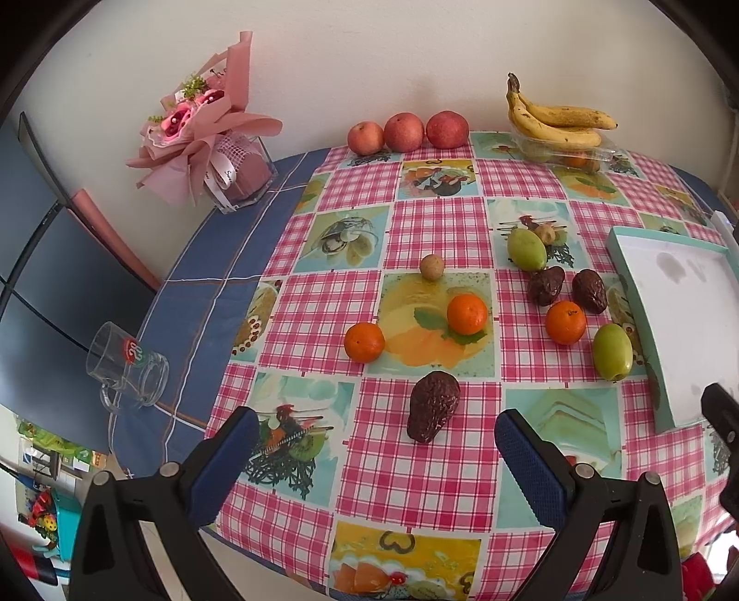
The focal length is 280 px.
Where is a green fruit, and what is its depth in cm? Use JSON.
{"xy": [527, 251], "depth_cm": 24.2}
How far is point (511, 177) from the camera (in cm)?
34.1
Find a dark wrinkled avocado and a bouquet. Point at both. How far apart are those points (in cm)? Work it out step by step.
Dark wrinkled avocado: at (434, 395), depth ≈ 19.9 cm
Bouquet: at (206, 140), depth ≈ 28.6 cm
Gap across the image ≈ 41.9 cm
Depth gap = 28.6 - 19.9 = 8.7 cm
Straight-line distance = √(gap across the image² + depth gap²) = √(41.9² + 8.7²) = 42.8 cm
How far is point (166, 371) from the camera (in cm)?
32.6
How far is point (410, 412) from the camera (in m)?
0.21
